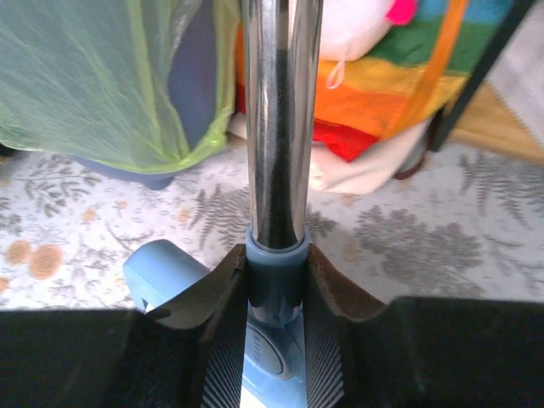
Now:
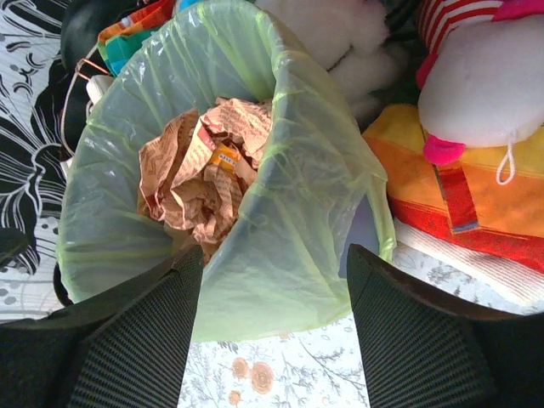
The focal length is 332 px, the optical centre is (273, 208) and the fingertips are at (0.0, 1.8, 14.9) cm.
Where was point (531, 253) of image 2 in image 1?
[337, 138]
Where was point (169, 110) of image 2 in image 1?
out of view
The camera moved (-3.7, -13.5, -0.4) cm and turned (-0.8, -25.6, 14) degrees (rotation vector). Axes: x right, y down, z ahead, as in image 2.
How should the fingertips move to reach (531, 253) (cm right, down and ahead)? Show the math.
Same point in image 1: (337, 138)
Lens distortion: small
With the camera's turn undone = (337, 138) rotated by (0.8, 25.6, -14) degrees = (491, 81)
Parallax in y = 81 − 253 = -172 px
Pixels from centre = 81 − 208 = -127 px
Depth = (focal length × move down − pixels from centre × move ahead) ÷ parallax = (332 × (-13.5) − (-127) × (-0.4)) ÷ (-172) = (-4482 − 50.8) ÷ (-172) = -4532.8 ÷ (-172) = 26.4 cm
Right of the camera ≈ 21.0 cm
Down from the camera ≈ 3.6 cm
From the fingertips = (right, down, depth) − fingertips = (21.0, 3.6, 26.4) − (0.0, 1.8, 14.9) = (21.0, 1.8, 11.5) cm
Would closing now pinch that exact spot? no
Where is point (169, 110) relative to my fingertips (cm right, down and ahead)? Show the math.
Same point in image 1: out of view, so can't triangulate
Depth ≈ 32.4 cm
Right of the camera = (x − centre x) × depth ÷ focal length = (169 − 273) × 32.4 ÷ 332 = -10.1 cm
Down from the camera = (y − centre y) × depth ÷ focal length = (110 − 208) × 32.4 ÷ 332 = -9.6 cm
From the fingertips = (right, down, depth) − fingertips = (-10.1, -9.6, 32.4) − (0.0, 1.8, 14.9) = (-10.1, -11.4, 17.5) cm
Would closing now pinch that exact spot? no
